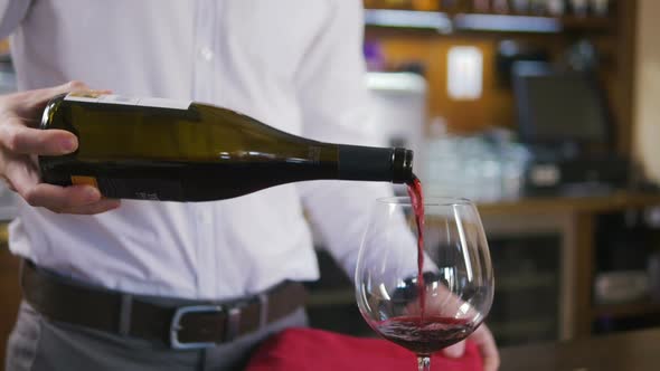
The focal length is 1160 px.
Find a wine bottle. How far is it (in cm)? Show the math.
Position in the image: (194, 152)
Edges: (43, 129), (408, 169)
Size in the image = sqrt((408 - 43)**2 + (169 - 129)**2) = 367 px
Real size ~ 31.5 cm
Depth = focal length * real size / size in the image = 1160 * 31.5 / 367 = 99.6 cm
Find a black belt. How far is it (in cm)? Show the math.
Position in the image: (153, 314)
Edges: (24, 296), (301, 305)
Size in the image = sqrt((301 - 24)**2 + (305 - 296)**2) = 277 px
Real size ~ 26.4 cm
Depth = focal length * real size / size in the image = 1160 * 26.4 / 277 = 110.6 cm
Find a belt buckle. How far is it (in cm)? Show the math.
Position in the image: (178, 325)
Edges: (170, 339), (233, 310)
Size in the image = sqrt((233 - 170)**2 + (339 - 310)**2) = 69 px
Real size ~ 6.5 cm
Depth = focal length * real size / size in the image = 1160 * 6.5 / 69 = 109.3 cm
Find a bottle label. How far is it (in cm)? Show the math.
Position in the image: (126, 101)
Edges: (66, 95), (189, 105)
Size in the image = sqrt((189 - 66)**2 + (105 - 95)**2) = 123 px
Real size ~ 10.2 cm
Depth = focal length * real size / size in the image = 1160 * 10.2 / 123 = 96.2 cm
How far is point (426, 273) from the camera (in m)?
0.933
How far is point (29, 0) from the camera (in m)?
1.109
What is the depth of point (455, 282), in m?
0.919
